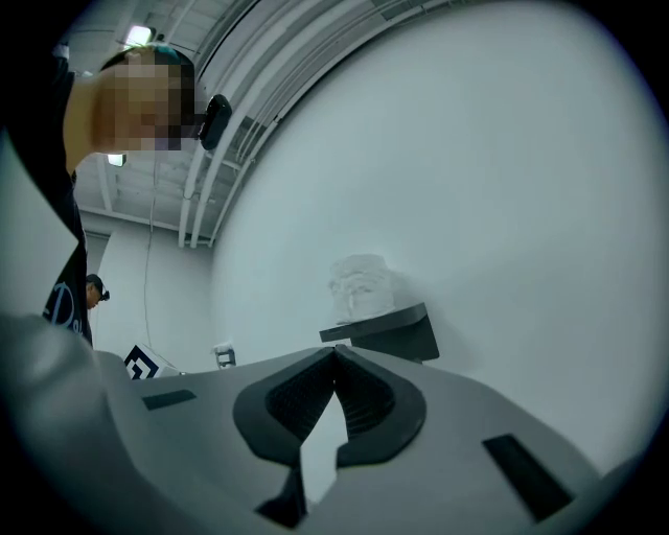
Compare point column 482, row 247 with point column 232, row 201: which one is closer to the camera?
point column 482, row 247
Let me know the depth of point column 445, row 233.
23.7 cm
the depth at point column 362, row 128?
40.7 cm
